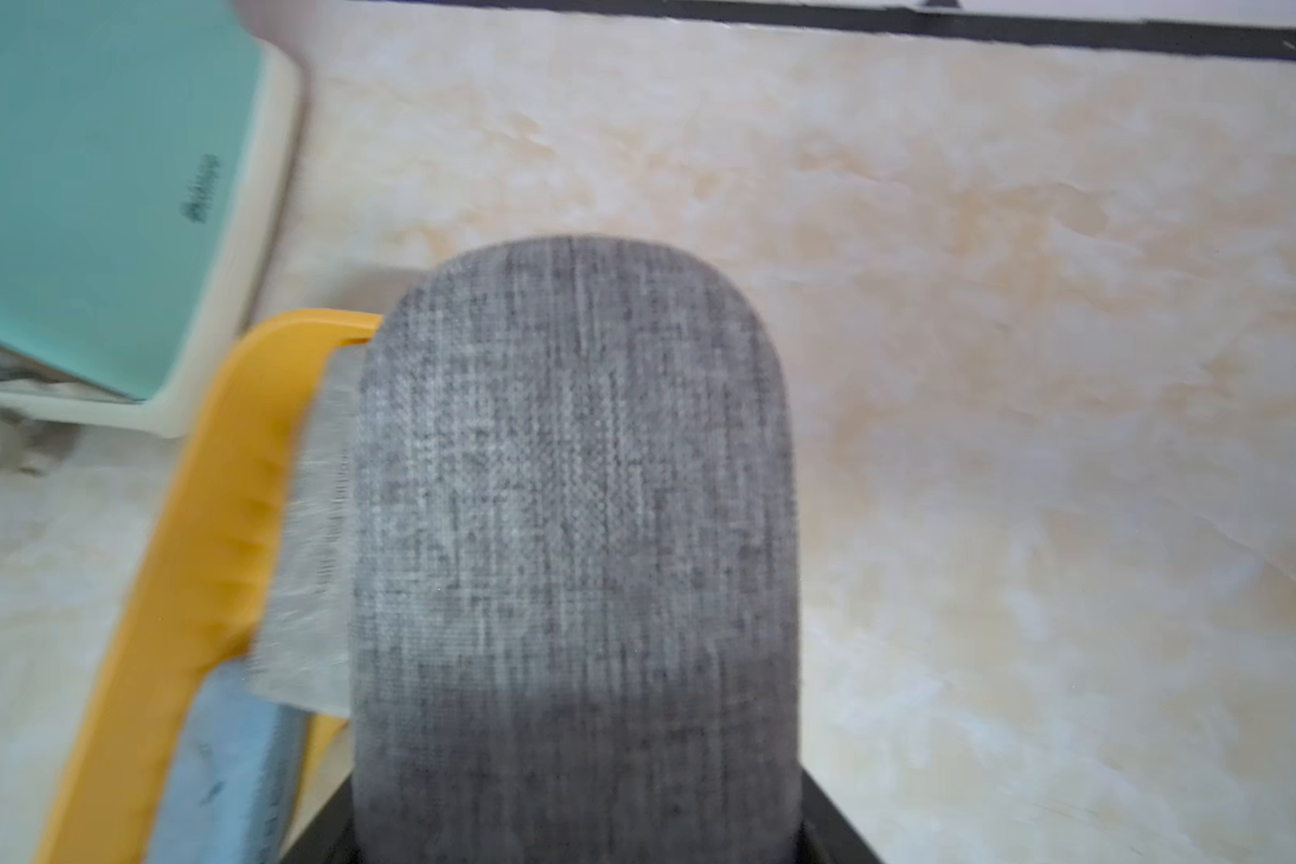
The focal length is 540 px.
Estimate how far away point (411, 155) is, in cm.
39.3
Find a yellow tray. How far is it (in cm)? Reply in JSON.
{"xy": [206, 572], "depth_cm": 28.9}
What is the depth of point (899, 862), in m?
0.247
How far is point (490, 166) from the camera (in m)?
0.379
